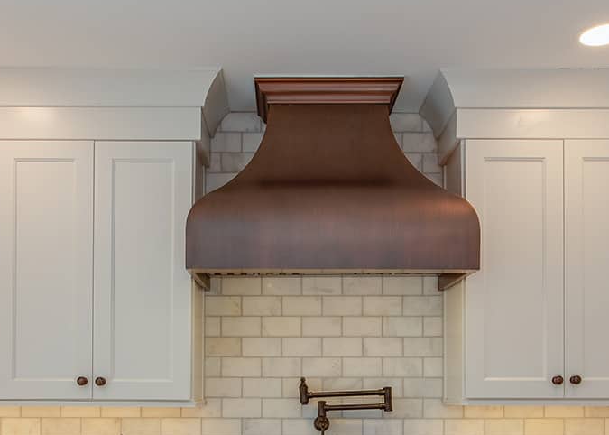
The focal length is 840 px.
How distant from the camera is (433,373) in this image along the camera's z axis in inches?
117

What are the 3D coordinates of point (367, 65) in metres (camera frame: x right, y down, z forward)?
(0.19, -0.46, 2.51)

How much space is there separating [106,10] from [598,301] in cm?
165

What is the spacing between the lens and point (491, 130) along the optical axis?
2.57 metres

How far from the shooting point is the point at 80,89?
260 centimetres

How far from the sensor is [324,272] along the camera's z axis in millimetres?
2459

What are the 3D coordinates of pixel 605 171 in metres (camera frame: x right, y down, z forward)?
(0.93, -0.14, 2.57)

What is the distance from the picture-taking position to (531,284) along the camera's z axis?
2561 mm

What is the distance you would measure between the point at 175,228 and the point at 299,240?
45 cm

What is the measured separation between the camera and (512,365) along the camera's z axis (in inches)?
101

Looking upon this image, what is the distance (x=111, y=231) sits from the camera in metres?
2.60

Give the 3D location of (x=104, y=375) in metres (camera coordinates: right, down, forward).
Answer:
(-0.61, 0.48, 2.59)

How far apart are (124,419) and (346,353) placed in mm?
801

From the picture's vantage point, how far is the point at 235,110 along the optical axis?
3.03 m

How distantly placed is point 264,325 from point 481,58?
1.20 m

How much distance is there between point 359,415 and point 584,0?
5.37 feet

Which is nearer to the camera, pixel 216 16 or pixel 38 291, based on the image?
pixel 216 16

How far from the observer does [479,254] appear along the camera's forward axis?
2.37 m

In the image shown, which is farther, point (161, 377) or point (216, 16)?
point (161, 377)

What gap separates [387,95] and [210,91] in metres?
0.55

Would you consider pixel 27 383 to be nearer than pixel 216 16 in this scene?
No
